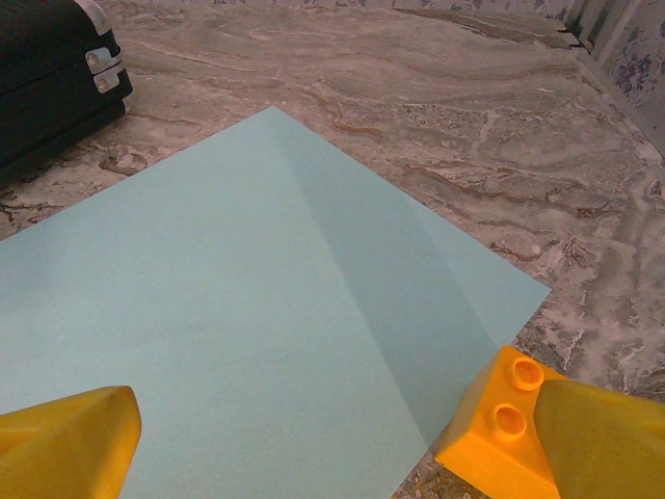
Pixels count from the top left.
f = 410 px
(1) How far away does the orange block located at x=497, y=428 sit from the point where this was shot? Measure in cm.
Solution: 10.8 centimeters.
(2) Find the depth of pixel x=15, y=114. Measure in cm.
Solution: 18.7 centimeters.
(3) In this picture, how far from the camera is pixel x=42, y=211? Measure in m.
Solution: 0.202 meters.
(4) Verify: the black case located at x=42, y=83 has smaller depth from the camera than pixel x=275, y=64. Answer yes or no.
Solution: Yes.
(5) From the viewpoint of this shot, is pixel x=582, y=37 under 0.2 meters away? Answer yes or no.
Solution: No.
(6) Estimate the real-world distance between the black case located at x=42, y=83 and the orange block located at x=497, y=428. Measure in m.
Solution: 0.239 meters.
